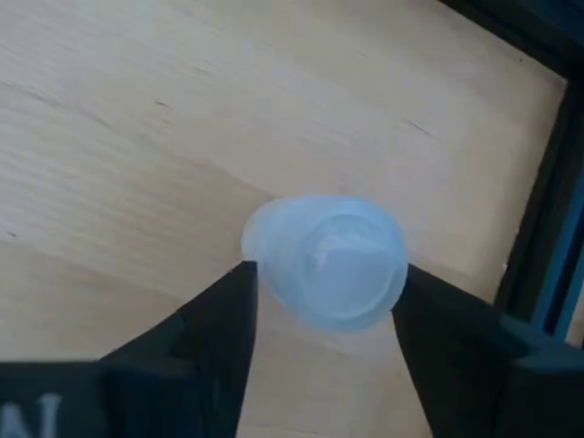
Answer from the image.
Relative to where the hand is now, is the black frame rail @ (565, 183) left or right? It's right for the black frame rail @ (565, 183).
Please tell me if, in the camera image, the end effector must shift up or down to be aimed at the black frame rail @ (565, 183). Move the hand up.
From this vantage point, how far off is the black frame rail @ (565, 183) in inches? 6.5 inches, roughly.
